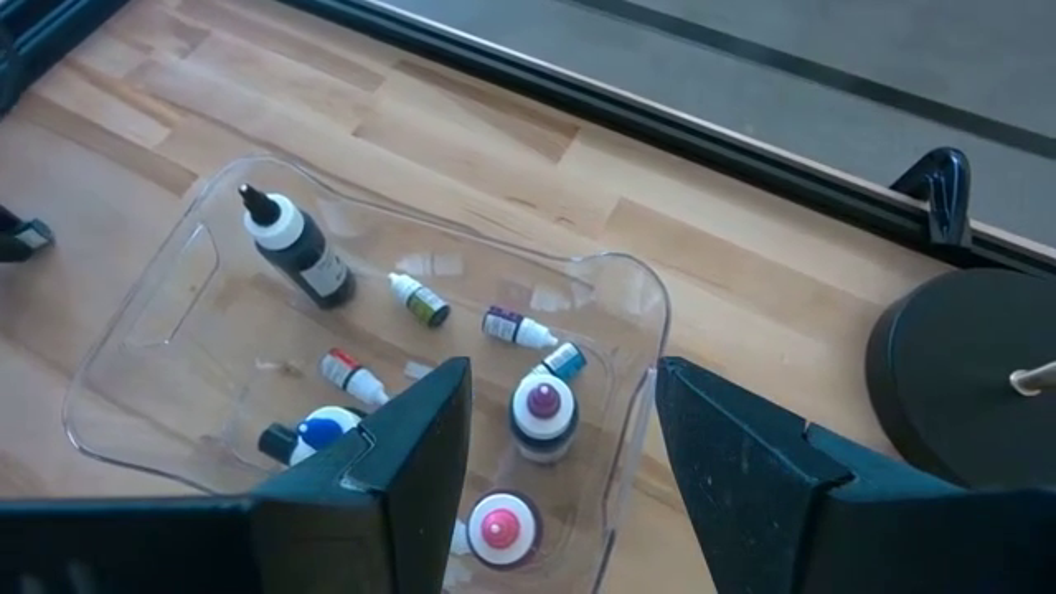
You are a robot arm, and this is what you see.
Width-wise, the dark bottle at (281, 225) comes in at 33mm.
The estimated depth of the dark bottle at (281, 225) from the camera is 289mm.
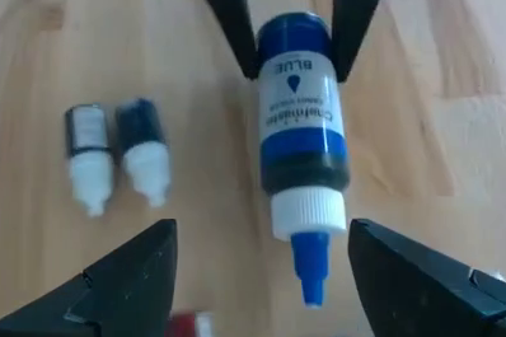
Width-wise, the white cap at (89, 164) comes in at 16mm.
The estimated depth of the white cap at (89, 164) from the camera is 171mm.
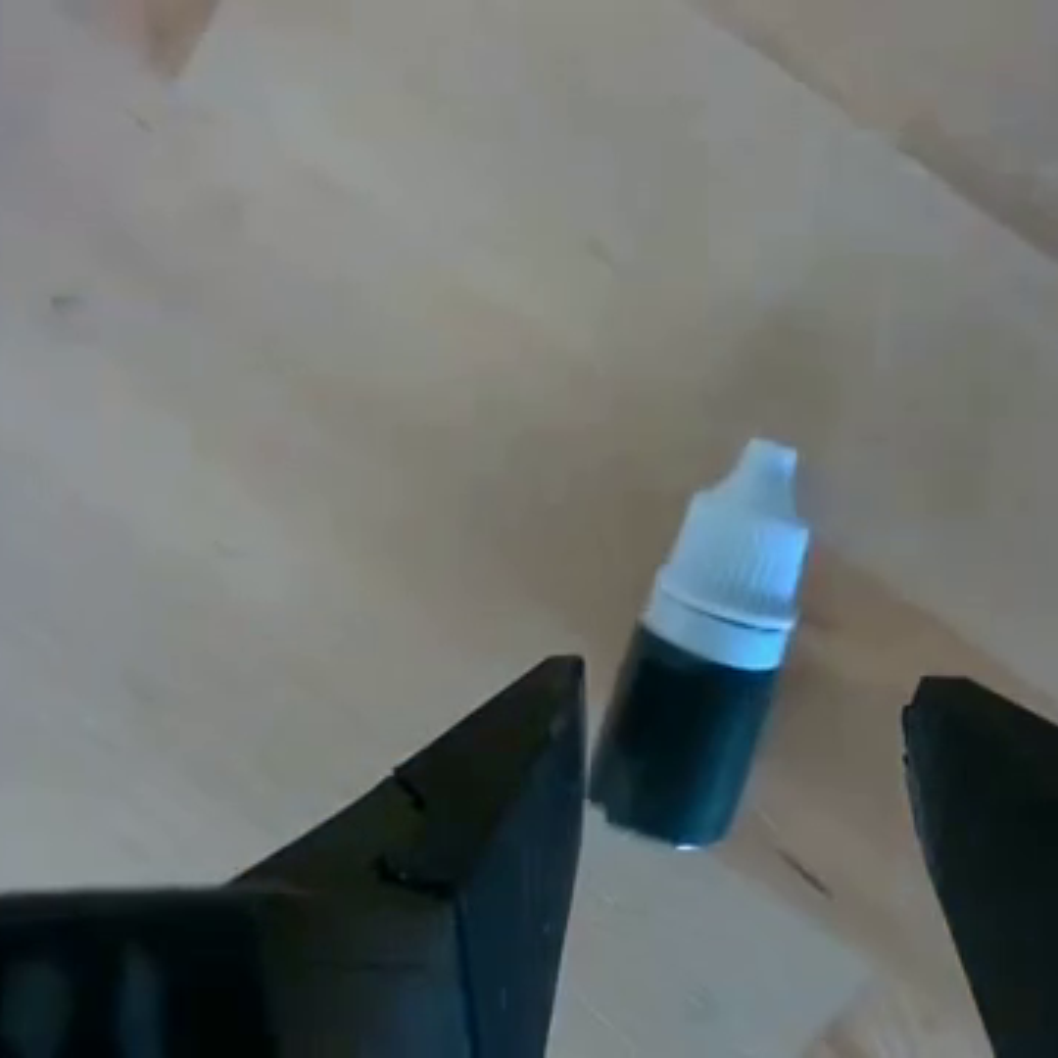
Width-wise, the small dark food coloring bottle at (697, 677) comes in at 17mm.
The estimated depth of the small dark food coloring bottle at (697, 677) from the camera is 113mm.
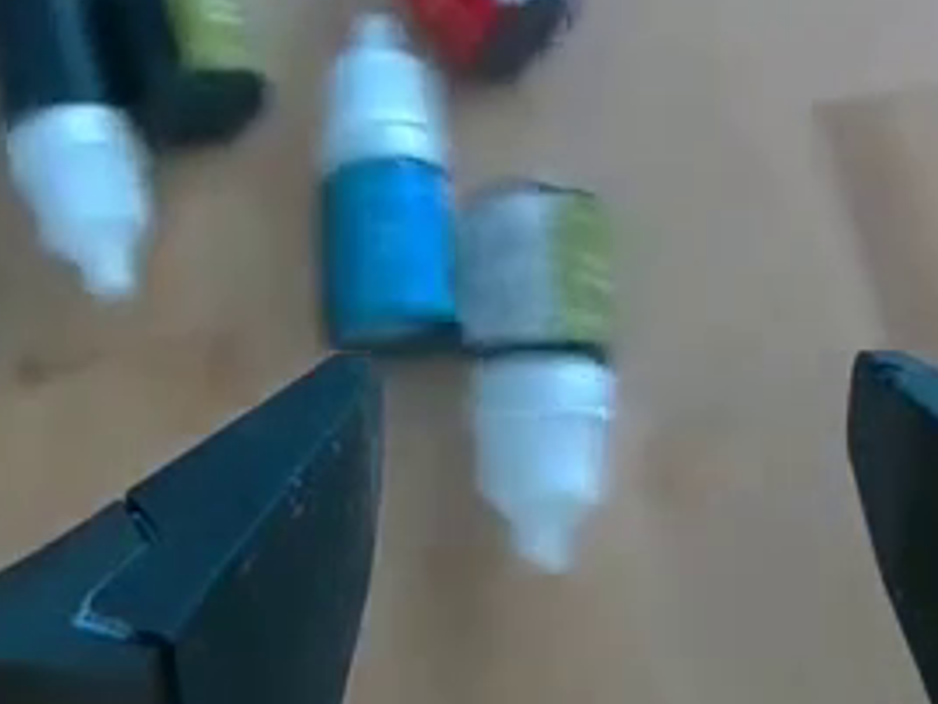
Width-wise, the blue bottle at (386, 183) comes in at 17mm.
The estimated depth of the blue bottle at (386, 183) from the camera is 152mm.
